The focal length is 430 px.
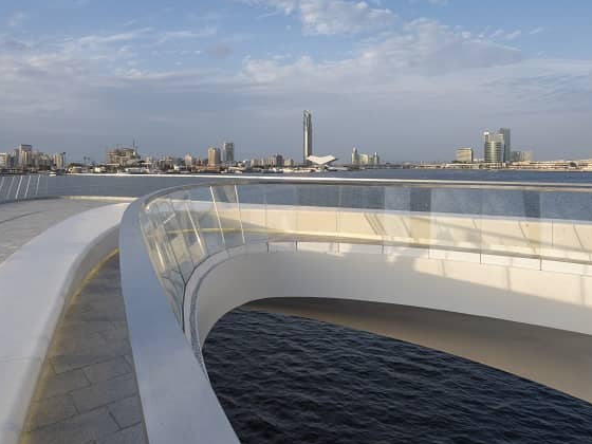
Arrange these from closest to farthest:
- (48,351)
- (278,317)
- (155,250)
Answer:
(48,351) < (155,250) < (278,317)

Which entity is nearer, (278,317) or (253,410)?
(253,410)

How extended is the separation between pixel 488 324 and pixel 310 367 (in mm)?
5302

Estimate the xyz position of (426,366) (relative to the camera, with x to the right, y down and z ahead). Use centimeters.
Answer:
(367, 415, 1317)

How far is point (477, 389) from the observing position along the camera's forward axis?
39.2ft

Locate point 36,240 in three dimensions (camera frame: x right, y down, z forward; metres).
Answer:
(-3.92, 0.29, 6.12)

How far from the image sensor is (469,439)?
31.7 feet

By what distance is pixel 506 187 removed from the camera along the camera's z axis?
8021 mm

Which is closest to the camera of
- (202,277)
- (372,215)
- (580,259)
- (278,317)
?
(202,277)

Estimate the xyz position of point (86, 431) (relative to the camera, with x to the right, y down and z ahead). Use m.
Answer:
(-1.21, 1.21, 2.39)

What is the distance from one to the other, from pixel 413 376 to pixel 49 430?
11.4m

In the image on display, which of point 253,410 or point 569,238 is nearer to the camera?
point 569,238

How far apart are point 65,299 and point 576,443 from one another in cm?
1093

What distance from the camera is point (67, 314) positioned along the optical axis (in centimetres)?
413

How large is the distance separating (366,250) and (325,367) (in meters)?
4.87

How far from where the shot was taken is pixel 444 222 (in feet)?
28.8

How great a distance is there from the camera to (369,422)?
32.5 feet

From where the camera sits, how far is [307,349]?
1353 centimetres

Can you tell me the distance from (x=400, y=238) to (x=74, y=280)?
6.47m

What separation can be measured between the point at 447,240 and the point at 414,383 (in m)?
5.09

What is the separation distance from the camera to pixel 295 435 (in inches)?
365

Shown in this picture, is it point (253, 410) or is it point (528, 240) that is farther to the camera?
point (253, 410)

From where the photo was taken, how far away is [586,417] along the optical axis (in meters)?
11.4
